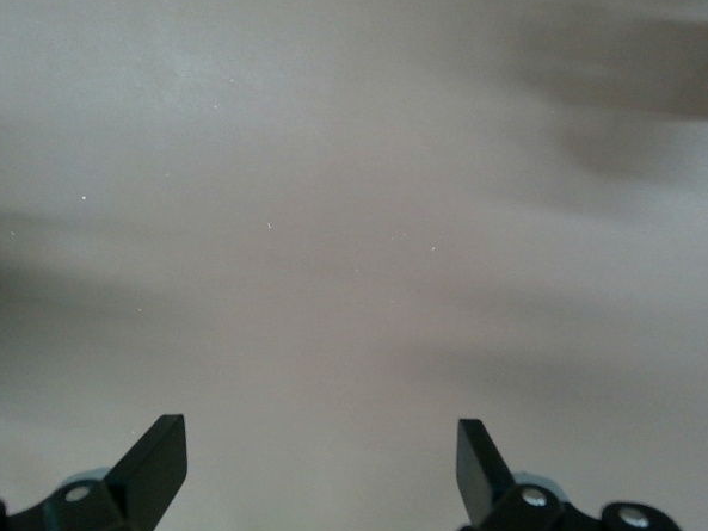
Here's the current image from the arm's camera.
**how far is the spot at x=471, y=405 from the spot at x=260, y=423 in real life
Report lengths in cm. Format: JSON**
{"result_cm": 26.8}

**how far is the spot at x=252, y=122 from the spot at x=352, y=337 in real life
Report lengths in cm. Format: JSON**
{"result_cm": 27.5}

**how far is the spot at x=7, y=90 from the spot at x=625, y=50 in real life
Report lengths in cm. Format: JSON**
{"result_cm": 67.4}

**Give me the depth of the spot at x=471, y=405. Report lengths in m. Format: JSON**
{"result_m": 0.576}

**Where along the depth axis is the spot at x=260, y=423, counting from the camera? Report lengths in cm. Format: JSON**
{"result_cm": 59.5}

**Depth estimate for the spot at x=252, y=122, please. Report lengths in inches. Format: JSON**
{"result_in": 20.1}

